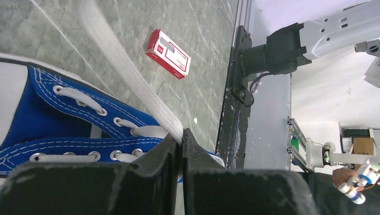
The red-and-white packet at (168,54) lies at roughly 0.269 metres from the camera.
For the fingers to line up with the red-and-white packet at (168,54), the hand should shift 0.025 metres left.
